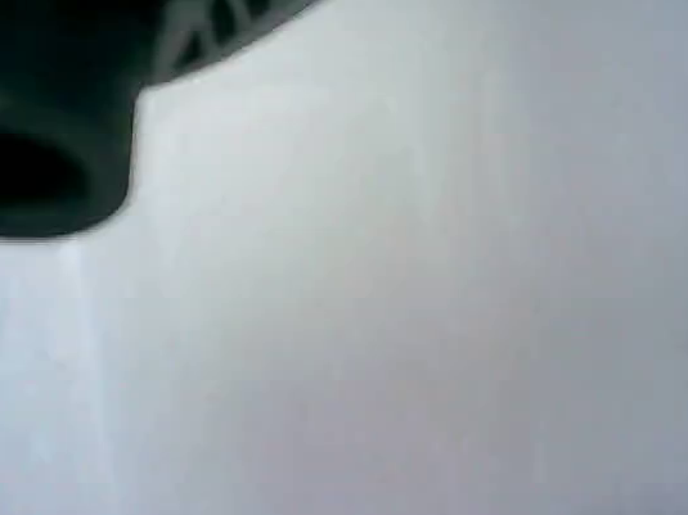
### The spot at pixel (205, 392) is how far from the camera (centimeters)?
25.2

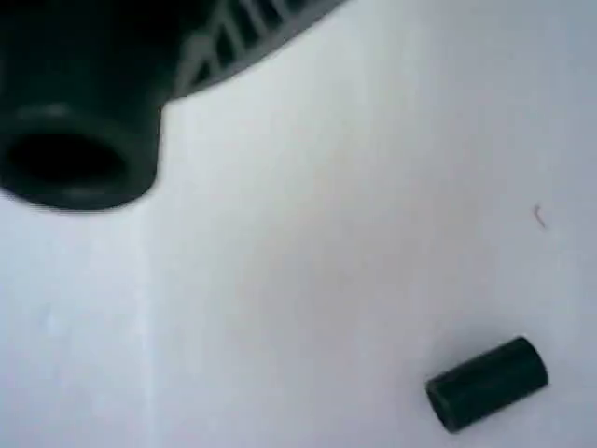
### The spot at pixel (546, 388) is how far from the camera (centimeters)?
26.2

